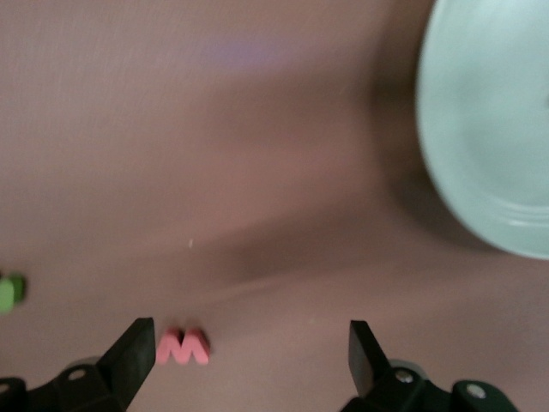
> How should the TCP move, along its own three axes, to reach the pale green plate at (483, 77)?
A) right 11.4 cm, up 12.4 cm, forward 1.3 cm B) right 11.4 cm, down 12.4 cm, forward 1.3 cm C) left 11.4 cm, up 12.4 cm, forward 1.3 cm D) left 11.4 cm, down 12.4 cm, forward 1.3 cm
A
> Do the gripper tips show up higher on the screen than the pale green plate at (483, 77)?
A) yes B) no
B
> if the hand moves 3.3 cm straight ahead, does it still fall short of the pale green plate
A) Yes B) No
B
